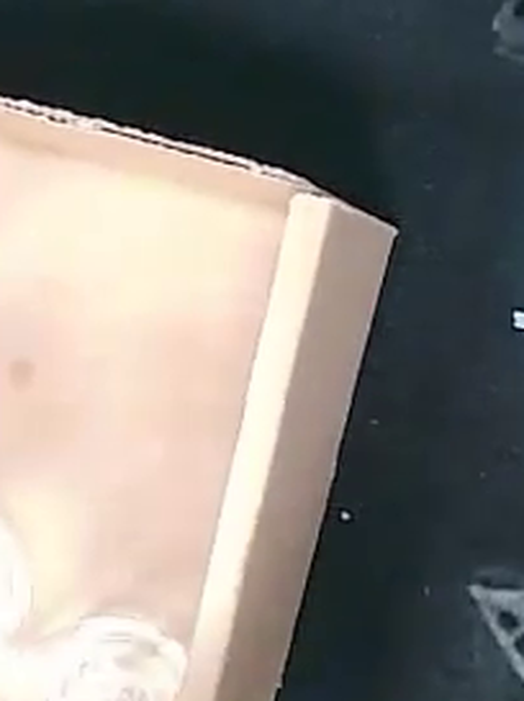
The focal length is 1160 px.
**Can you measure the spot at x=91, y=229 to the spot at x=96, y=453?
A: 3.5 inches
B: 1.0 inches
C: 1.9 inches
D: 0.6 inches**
C: 1.9 inches

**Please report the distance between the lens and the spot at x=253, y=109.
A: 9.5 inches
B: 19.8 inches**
A: 9.5 inches

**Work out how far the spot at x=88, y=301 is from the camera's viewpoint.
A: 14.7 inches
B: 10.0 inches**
B: 10.0 inches

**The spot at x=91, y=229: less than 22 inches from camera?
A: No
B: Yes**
B: Yes

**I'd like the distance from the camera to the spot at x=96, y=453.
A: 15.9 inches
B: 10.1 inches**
B: 10.1 inches

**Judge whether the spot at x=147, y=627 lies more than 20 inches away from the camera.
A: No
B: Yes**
A: No

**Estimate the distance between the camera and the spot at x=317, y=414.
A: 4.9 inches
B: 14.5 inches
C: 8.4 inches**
C: 8.4 inches

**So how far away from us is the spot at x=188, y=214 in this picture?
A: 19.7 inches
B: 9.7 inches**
B: 9.7 inches

